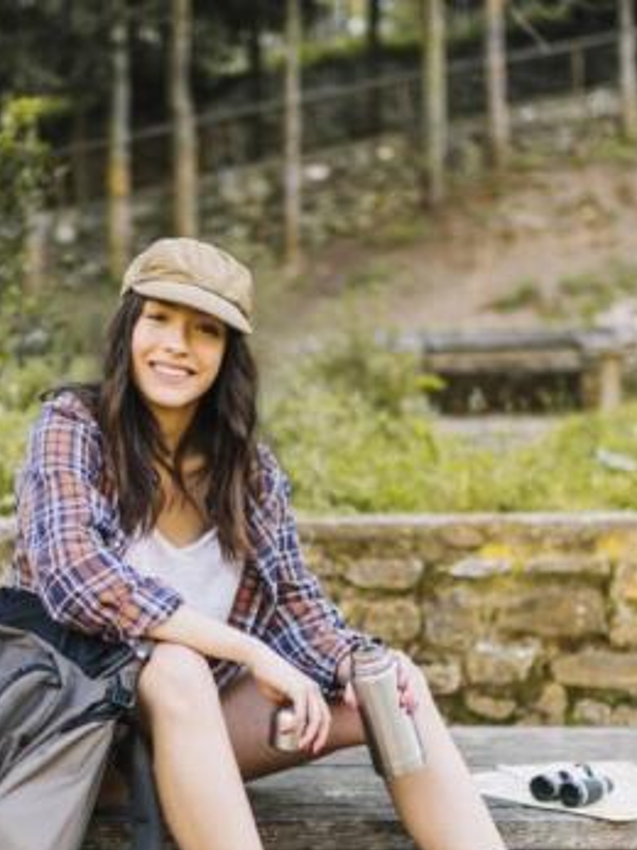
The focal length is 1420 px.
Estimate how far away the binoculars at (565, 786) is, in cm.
271.5
